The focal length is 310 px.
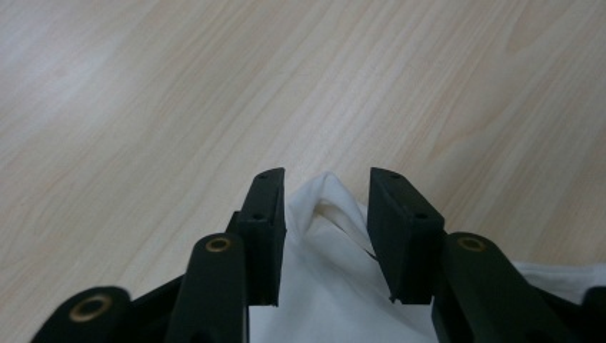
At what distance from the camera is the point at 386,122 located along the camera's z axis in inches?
7.45

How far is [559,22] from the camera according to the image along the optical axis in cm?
19.6

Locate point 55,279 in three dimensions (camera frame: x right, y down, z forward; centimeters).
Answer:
(-14.7, 6.4, 18.3)

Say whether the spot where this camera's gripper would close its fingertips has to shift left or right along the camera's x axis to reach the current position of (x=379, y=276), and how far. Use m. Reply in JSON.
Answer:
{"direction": "right", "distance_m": 0.031}

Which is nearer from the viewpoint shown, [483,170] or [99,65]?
[483,170]

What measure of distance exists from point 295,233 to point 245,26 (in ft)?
0.483

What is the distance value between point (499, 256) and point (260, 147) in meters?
0.148

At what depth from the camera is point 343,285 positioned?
166 millimetres

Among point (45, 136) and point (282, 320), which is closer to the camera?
point (282, 320)

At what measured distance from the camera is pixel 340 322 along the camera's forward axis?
162mm

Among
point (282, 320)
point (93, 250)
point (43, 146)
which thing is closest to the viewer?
point (282, 320)

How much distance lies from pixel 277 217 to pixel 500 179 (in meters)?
0.150

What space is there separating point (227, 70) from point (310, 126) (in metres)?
0.070

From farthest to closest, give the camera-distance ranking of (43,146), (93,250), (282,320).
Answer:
1. (43,146)
2. (93,250)
3. (282,320)

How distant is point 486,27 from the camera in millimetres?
199

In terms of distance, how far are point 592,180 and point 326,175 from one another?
146mm

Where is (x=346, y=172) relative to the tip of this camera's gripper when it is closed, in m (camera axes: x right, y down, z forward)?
(0.016, -0.007, 0.070)

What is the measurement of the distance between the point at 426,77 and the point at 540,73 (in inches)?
2.69

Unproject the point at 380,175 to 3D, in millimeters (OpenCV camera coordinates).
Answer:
(26, 1, 103)

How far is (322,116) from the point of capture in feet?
0.636

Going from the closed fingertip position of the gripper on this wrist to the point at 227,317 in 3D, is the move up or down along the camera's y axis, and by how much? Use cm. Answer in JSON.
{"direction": "down", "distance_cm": 1.6}

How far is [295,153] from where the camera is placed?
0.189 metres

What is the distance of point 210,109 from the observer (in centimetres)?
20.2

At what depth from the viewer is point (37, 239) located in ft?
0.623

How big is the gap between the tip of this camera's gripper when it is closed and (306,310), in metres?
0.084

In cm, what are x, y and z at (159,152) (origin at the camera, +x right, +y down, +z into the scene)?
(-9.2, -1.3, 19.8)

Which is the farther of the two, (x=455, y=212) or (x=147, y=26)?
(x=147, y=26)
